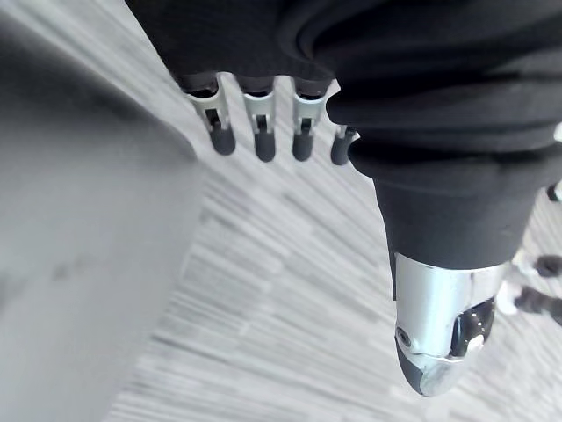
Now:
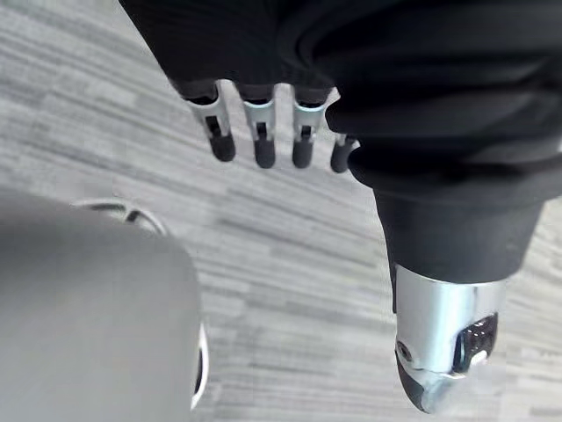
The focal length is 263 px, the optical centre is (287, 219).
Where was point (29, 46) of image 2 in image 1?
hidden
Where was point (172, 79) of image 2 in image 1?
on the gripper
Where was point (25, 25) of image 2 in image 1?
hidden
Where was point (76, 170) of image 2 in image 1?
hidden
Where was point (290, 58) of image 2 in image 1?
on the gripper
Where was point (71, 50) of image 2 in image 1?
hidden
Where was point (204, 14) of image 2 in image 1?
on the gripper
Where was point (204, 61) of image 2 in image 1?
on the gripper
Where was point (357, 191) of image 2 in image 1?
hidden
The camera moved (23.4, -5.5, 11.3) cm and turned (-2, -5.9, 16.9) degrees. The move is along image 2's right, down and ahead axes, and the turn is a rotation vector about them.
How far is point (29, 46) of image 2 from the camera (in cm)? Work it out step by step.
In image 1: hidden, so can't triangulate
Depth by eye ≈ 45.1 cm
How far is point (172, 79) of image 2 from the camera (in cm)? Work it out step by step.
In image 1: it moves with the camera, so can't triangulate
Depth by eye ≈ 10.8 cm
